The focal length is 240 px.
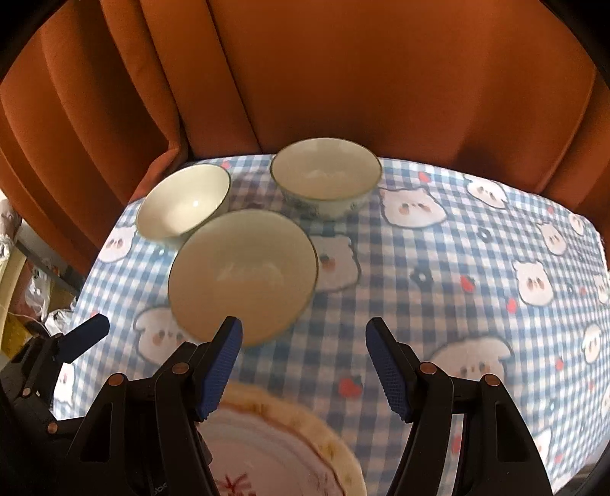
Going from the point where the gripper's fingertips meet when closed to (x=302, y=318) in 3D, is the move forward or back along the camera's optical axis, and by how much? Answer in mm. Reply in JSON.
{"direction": "forward", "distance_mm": 99}

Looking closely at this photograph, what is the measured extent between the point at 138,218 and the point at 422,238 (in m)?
0.35

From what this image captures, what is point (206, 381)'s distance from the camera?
0.224ft

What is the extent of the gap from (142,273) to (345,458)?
31.8cm

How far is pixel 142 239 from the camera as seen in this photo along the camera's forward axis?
0.30 m

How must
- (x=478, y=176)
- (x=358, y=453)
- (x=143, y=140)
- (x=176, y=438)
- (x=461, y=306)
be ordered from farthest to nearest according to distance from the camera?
(x=143, y=140) > (x=478, y=176) > (x=461, y=306) > (x=358, y=453) > (x=176, y=438)

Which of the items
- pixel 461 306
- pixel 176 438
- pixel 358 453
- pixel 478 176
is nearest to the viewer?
pixel 176 438

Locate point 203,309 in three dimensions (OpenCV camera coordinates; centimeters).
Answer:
(-8.7, 4.1, 19.0)

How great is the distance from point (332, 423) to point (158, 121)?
0.46m

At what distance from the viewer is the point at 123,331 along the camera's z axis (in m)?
0.23

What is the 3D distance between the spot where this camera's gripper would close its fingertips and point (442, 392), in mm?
84

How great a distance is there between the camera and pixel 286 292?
202 millimetres

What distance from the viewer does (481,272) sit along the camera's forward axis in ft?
0.78

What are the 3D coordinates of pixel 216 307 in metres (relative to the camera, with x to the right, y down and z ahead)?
(-0.079, 0.041, 0.202)

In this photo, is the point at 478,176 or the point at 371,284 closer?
the point at 371,284

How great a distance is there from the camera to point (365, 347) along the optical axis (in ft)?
0.68

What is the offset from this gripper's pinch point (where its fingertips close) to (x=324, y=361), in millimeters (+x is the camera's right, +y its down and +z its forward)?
(18, 56, 75)

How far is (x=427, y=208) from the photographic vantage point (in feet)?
0.97

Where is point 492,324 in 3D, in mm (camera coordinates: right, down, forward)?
(221, 73, 201)

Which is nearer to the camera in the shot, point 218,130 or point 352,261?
point 352,261

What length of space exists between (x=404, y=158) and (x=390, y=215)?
0.467 ft

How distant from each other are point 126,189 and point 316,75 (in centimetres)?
44.6

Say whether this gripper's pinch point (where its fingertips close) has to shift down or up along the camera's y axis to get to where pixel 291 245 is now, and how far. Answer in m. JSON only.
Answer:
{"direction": "up", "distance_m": 0.051}

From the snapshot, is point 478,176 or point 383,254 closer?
point 383,254

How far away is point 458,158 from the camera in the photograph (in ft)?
1.04

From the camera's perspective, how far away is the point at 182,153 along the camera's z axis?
1.174 feet

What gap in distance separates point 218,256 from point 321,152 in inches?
7.25
